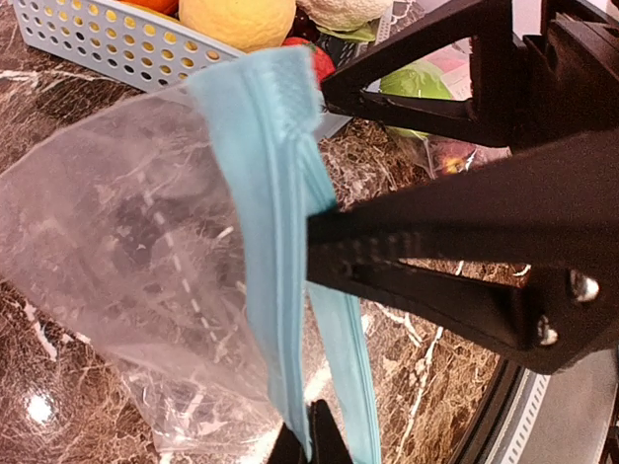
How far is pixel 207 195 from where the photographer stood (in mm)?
220

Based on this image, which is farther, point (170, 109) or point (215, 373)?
point (170, 109)

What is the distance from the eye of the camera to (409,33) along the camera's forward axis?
98mm

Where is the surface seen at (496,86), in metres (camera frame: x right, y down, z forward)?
(0.070, -0.054, 0.105)

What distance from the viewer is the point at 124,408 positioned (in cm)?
16.3

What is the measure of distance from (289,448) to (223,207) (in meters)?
0.178

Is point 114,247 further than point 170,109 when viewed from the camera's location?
No

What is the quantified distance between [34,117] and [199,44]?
140 mm

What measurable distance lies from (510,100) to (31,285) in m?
0.266

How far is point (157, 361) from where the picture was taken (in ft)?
0.590

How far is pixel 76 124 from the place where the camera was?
193 millimetres

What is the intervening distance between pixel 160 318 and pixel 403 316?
189 mm

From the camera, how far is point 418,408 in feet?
0.822

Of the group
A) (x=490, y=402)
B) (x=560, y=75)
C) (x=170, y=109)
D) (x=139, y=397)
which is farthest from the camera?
(x=490, y=402)

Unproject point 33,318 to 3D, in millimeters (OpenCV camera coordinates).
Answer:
(-166, 52, 152)

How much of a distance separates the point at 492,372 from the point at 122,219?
1.201ft

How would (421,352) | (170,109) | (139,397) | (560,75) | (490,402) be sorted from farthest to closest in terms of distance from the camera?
(490,402), (421,352), (170,109), (139,397), (560,75)

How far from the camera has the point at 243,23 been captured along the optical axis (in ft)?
0.523

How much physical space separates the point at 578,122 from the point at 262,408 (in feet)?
0.722

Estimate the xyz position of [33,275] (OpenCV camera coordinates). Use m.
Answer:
(-0.169, 0.027, 0.158)

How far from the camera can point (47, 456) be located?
0.129 meters

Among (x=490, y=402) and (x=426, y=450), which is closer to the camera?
(x=426, y=450)

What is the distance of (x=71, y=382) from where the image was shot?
6.00 inches
